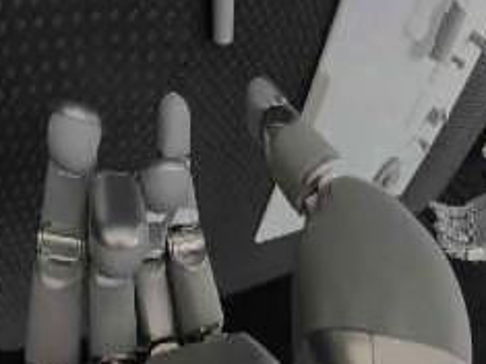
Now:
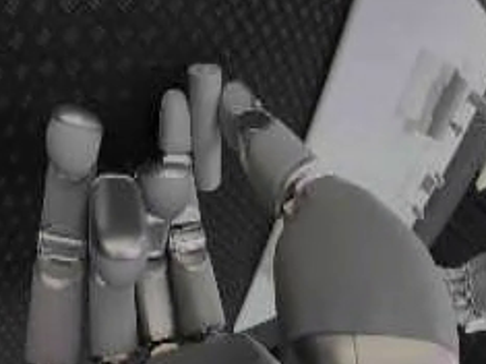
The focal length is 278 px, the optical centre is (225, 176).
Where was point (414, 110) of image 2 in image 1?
[419, 33]
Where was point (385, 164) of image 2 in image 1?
[394, 85]
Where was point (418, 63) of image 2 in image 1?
out of view
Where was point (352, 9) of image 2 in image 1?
out of view
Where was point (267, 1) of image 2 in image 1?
out of view
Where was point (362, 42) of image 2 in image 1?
out of view
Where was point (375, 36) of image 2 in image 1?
out of view
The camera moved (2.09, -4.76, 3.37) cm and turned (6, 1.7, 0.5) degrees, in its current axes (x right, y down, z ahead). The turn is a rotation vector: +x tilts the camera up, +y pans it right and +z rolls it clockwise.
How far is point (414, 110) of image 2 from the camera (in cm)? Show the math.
In image 1: (419, 33)
Lens distortion: too large to triangulate
Depth by eye ≈ 24.4 cm
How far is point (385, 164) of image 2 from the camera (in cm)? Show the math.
In image 1: (394, 85)
Lens distortion: too large to triangulate
Depth by eye ≈ 27.3 cm
